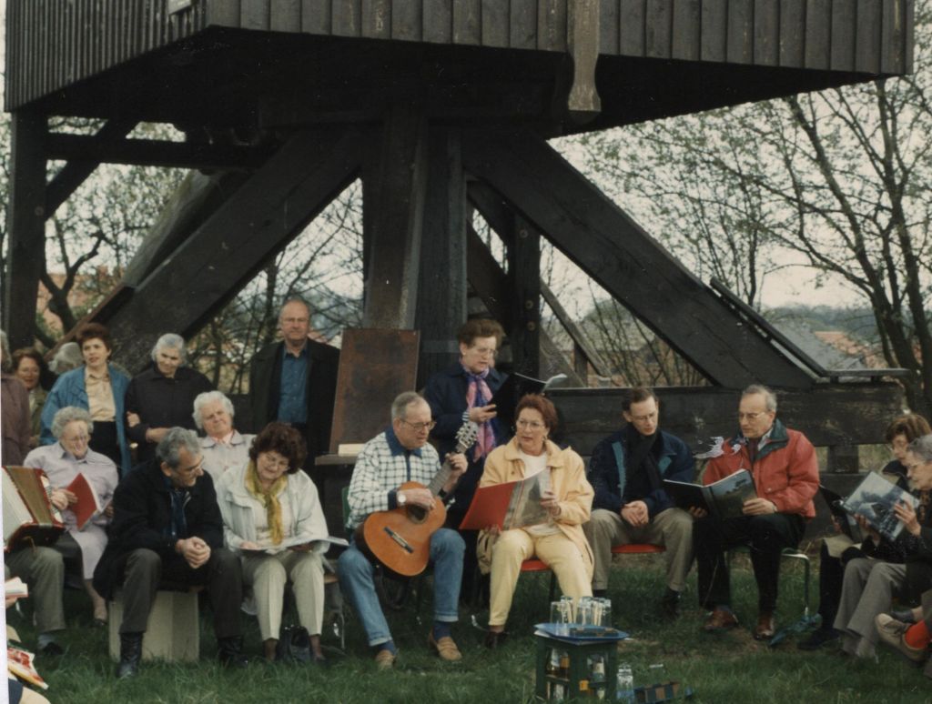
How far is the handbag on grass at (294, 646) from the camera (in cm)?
832.8
